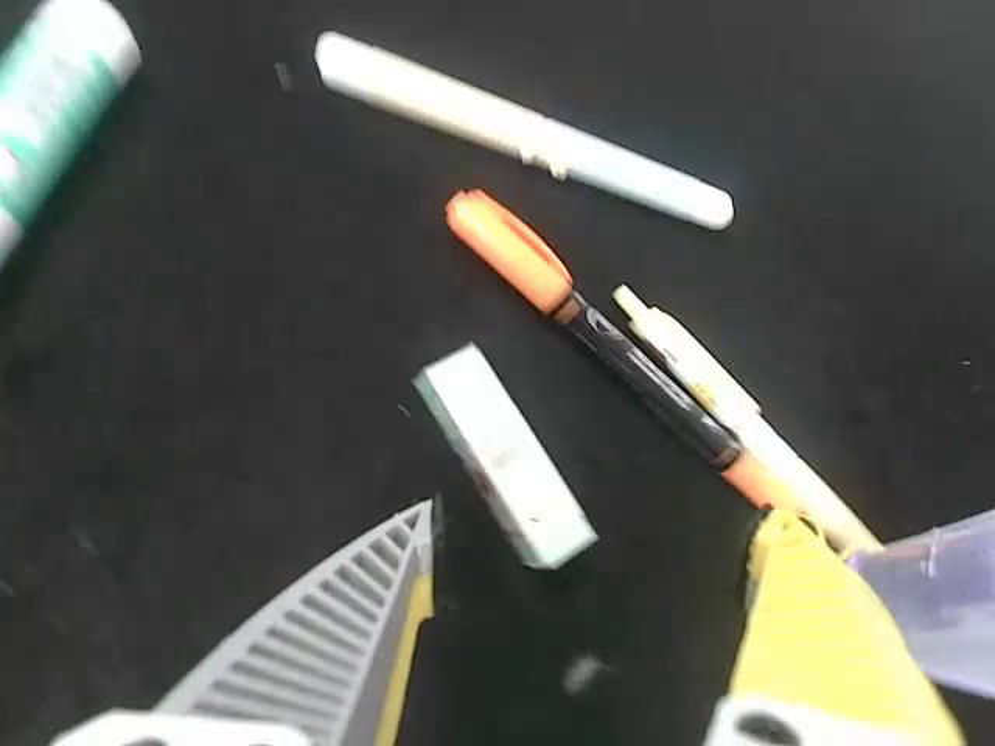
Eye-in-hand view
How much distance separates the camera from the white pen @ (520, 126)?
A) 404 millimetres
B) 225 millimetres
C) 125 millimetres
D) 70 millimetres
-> B)
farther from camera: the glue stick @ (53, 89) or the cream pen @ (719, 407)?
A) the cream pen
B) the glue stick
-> A)
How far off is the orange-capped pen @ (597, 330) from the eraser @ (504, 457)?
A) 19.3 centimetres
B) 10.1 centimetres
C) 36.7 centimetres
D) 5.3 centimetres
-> D)
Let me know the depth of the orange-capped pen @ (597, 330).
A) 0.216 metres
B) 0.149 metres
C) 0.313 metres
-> A)
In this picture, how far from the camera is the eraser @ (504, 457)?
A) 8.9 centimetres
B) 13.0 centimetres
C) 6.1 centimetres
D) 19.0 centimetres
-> D)
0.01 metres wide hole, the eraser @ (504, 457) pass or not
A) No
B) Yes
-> A)
